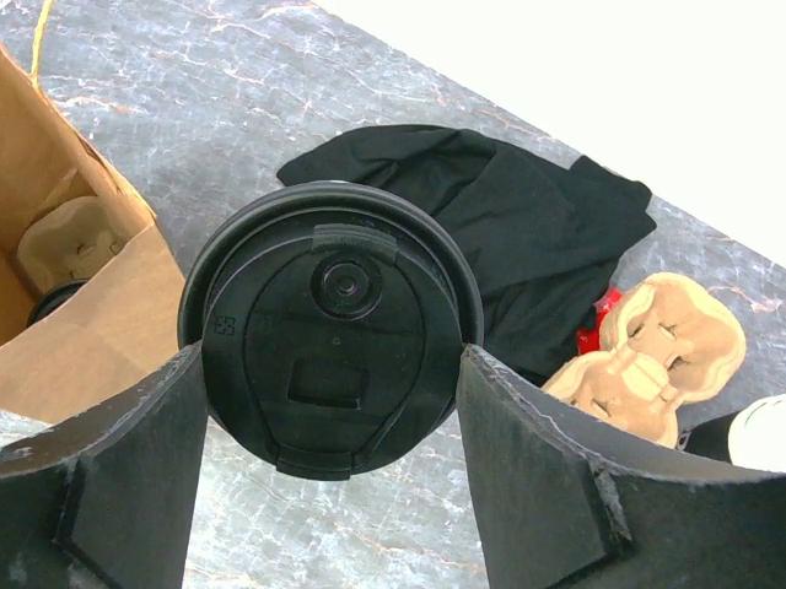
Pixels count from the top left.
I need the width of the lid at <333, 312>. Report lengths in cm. 8.2 cm.
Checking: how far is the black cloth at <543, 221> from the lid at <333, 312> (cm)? 41.8 cm.
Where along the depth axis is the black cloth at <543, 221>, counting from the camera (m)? 0.502 m.
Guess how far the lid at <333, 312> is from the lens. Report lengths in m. 0.140 m.
